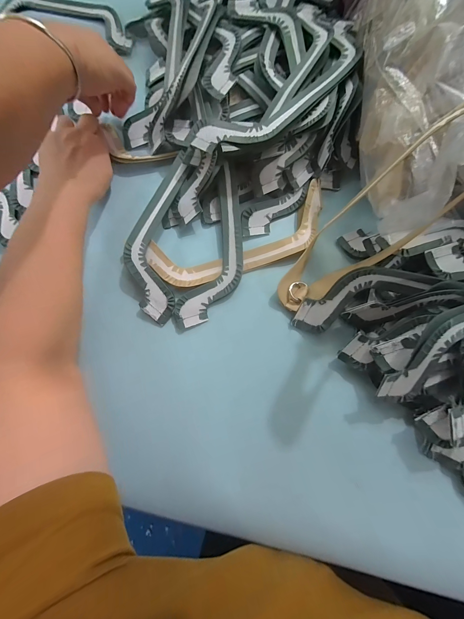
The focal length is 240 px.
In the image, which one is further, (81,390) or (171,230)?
(171,230)

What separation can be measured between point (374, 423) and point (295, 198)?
0.932ft

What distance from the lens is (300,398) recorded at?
282 mm

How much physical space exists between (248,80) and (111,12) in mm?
299

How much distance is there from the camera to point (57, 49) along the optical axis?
0.591 feet

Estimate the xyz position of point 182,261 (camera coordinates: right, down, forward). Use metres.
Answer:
(-0.064, -0.062, 0.311)

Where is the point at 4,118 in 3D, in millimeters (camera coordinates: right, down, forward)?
(-139, -117, 139)

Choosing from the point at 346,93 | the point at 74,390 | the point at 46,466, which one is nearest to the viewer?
the point at 46,466

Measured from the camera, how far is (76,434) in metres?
0.193

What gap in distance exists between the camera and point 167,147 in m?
0.333

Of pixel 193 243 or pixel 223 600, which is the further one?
pixel 193 243

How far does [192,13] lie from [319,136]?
0.265m

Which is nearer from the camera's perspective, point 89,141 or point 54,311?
point 54,311

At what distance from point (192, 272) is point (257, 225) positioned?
10.3 cm

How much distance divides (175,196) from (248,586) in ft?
1.228

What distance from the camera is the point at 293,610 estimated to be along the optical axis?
0.194 meters

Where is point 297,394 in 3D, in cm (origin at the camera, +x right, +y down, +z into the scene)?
(7.3, 9.5, 28.3)

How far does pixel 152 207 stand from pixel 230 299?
5.87 inches

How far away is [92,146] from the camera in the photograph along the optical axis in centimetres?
28.6

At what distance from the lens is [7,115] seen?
0.140 meters

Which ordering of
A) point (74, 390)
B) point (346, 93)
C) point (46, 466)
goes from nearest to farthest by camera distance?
point (46, 466) < point (74, 390) < point (346, 93)

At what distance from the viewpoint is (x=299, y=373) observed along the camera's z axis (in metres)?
0.287

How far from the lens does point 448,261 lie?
263 mm
